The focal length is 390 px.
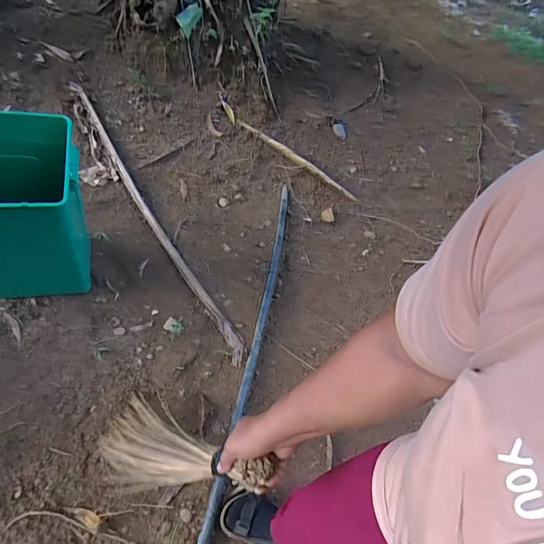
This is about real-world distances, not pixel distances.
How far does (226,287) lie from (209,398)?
366 mm

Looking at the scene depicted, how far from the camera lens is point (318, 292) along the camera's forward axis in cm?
140.7

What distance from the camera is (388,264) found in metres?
1.55

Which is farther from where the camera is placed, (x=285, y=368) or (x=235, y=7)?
(x=235, y=7)

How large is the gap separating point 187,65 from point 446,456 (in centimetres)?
175.8

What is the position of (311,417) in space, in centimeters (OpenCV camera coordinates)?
(4.5, 16.4, 43.5)

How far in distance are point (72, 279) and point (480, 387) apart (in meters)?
1.15

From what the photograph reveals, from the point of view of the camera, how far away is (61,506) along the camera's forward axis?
93.7 cm

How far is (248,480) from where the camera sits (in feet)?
1.63

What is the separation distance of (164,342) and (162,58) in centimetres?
116.2

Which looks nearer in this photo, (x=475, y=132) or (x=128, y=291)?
(x=128, y=291)

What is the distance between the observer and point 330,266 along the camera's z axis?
4.807ft

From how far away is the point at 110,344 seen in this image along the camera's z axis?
112.8 centimetres

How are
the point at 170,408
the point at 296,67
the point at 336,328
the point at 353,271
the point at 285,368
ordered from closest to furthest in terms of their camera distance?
the point at 170,408
the point at 285,368
the point at 336,328
the point at 353,271
the point at 296,67

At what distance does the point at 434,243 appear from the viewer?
1610 mm

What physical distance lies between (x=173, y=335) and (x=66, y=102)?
1022 mm

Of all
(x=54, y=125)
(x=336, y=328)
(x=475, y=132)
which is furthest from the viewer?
(x=475, y=132)

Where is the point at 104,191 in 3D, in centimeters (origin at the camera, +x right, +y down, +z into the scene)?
(-60.0, -28.7, 138.0)

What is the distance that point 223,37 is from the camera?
1.61m

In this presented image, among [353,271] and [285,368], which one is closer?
[285,368]

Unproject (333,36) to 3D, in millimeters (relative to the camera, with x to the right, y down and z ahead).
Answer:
(343, -1318, 2158)

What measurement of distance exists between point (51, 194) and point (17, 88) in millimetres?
750

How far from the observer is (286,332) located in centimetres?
128.4
